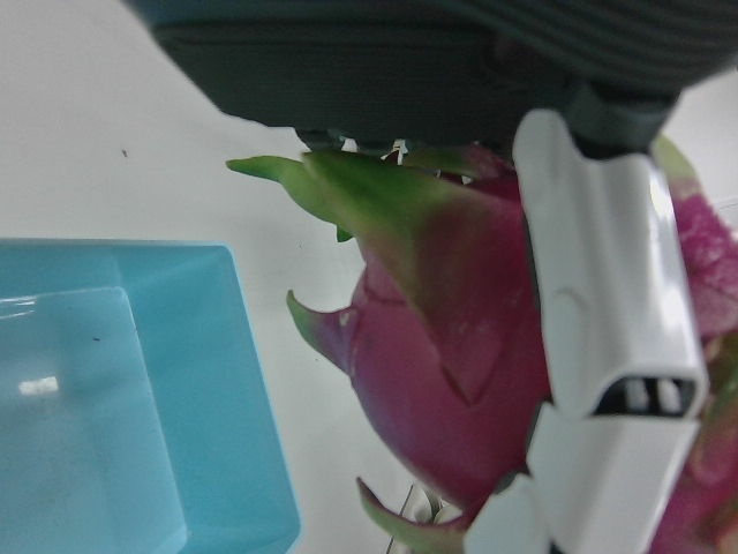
What is the depth value of the point at <412, 21>? Answer: The point at <412, 21> sits 3.0in from the camera.
What is the depth value of the point at <347, 28>? Answer: The point at <347, 28> sits 3.1in from the camera.
What is the depth value of the point at <694, 197>? Answer: The point at <694, 197> sits 3.6in from the camera.
What is the depth value of the point at <134, 323>? Answer: The point at <134, 323> sits 17.8in from the camera.
What is the depth value of the point at <82, 529>? Answer: The point at <82, 529> sits 14.1in from the camera.
What is the depth value of the point at <691, 36>? Answer: The point at <691, 36> sits 2.5in from the camera.
Estimate depth: the point at <344, 193>. Answer: The point at <344, 193> lies at roughly 5.1in from the camera.
